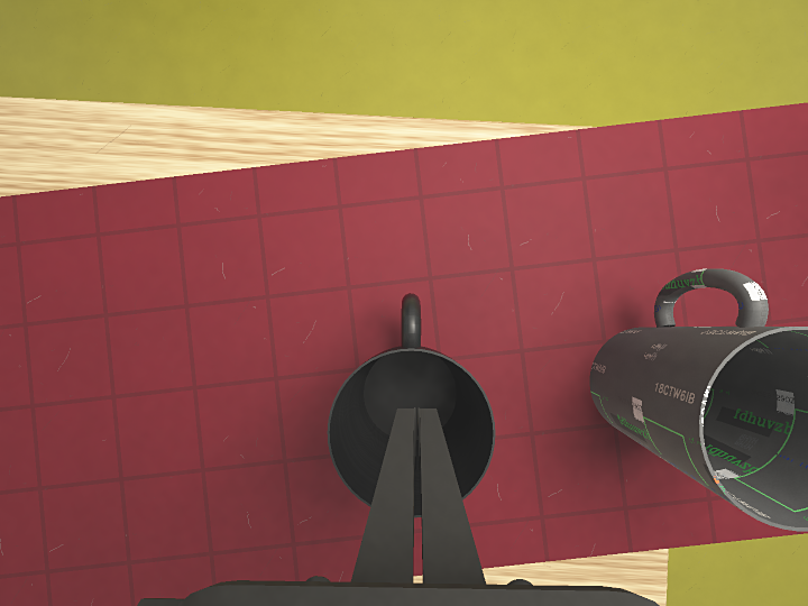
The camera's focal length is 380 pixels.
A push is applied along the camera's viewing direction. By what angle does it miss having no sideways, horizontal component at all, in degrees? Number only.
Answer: 1
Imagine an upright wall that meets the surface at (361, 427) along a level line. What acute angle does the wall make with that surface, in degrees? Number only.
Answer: 5
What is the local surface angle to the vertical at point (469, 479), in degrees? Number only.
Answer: 2
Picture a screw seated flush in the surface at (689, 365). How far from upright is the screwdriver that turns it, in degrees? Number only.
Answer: 88
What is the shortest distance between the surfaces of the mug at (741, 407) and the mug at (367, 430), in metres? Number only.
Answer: 0.08
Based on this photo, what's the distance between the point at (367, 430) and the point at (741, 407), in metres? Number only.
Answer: 0.22
